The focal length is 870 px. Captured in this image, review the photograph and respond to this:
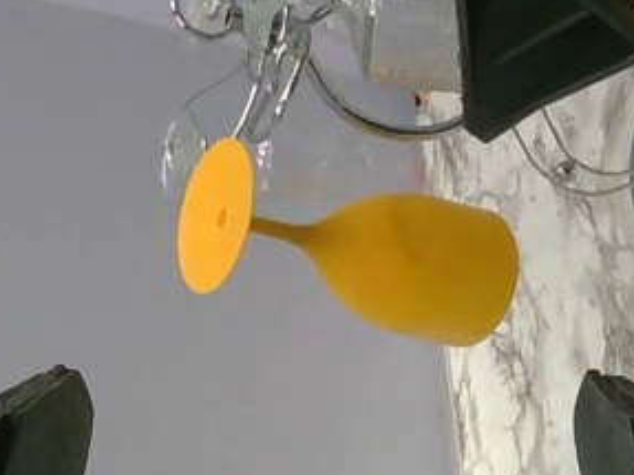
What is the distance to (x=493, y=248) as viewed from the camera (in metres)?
0.47

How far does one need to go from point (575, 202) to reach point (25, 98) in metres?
0.51

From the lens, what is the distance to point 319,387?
0.80 m

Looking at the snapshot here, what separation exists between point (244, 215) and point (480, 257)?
0.14 metres

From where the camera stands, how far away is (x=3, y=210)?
76.7cm

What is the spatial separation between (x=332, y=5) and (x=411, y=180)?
2.128 ft

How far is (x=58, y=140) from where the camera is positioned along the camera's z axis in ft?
2.69

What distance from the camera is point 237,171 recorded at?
1.353ft

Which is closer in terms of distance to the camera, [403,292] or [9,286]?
[403,292]

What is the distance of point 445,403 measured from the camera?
2.776ft

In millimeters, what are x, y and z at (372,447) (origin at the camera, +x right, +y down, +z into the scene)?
(52, 195, 795)

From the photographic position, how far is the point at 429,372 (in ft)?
2.82

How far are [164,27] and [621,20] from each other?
2.424 ft

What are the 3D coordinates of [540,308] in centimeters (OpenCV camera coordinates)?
(19.1, 6.1, 72.9)

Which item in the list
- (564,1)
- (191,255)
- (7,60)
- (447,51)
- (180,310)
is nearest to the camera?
(564,1)

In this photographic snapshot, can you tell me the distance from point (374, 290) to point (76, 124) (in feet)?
1.57

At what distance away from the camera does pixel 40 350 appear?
72.1cm

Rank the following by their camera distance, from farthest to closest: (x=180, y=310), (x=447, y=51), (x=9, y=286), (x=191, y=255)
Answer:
1. (x=180, y=310)
2. (x=9, y=286)
3. (x=191, y=255)
4. (x=447, y=51)

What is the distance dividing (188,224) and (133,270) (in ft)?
1.18

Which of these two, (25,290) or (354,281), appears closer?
(354,281)

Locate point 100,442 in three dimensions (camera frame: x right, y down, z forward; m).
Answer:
(-0.173, 0.165, 0.698)

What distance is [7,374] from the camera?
704 mm

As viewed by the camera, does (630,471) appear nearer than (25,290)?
Yes
